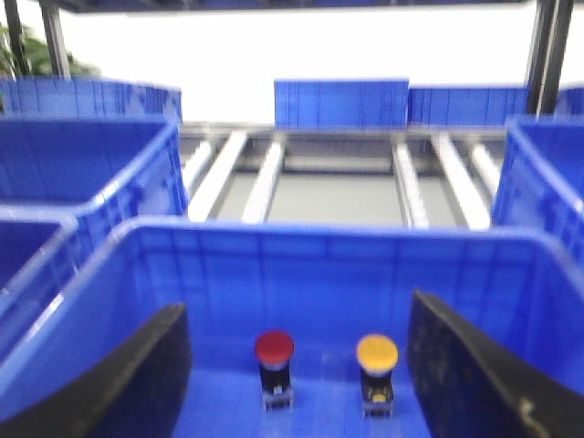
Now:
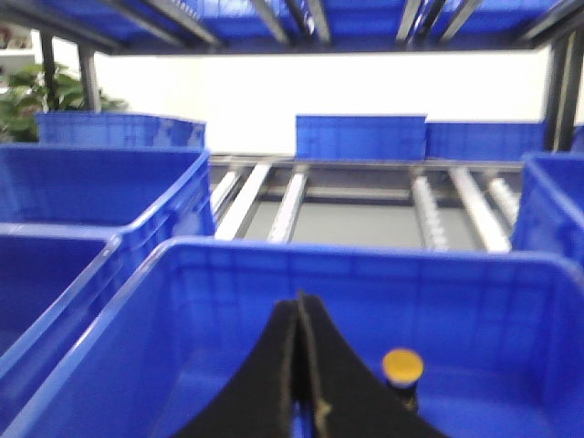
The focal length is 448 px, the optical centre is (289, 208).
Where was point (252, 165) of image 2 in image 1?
[228, 136]
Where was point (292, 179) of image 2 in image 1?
[270, 150]
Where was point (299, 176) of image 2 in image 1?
[277, 147]
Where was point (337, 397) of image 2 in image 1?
on the gripper
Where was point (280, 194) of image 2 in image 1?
[257, 167]
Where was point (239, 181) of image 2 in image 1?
[215, 153]
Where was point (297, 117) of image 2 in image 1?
[276, 82]
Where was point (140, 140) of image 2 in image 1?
[110, 110]
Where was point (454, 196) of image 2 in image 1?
[436, 166]
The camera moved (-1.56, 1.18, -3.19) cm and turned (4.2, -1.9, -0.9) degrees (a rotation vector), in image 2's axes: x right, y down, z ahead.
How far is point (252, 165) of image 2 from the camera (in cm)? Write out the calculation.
Same point in image 1: (228, 136)
Lens distortion: small
With the camera's turn undone = (228, 136) rotated by (-4.2, 1.9, 0.9) degrees = (244, 169)
Disparity in x = 244 - 252 = -8 px, too small to triangulate
Estimated depth: about 117.0 cm
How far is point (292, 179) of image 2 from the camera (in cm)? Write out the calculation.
Same point in image 1: (270, 150)
Lens distortion: small
With the camera's turn undone = (270, 150) rotated by (-4.2, 1.9, 0.9) degrees = (286, 183)
Disparity in x = 286 - 292 = -6 px, too small to triangulate
Estimated depth: about 113.1 cm
